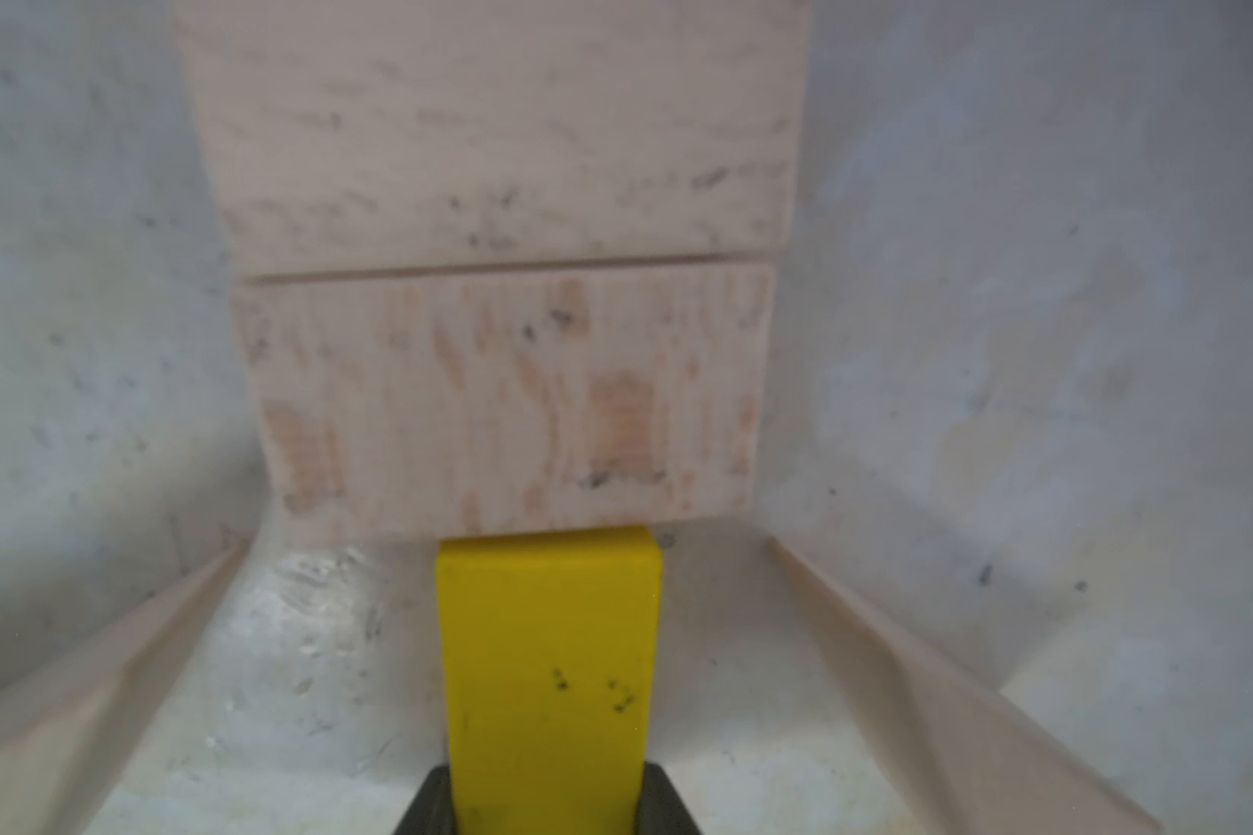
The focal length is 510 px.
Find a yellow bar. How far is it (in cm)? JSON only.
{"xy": [547, 603], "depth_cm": 6.7}
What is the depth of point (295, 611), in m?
0.082
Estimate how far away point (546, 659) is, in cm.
7.0
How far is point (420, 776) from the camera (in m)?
0.097
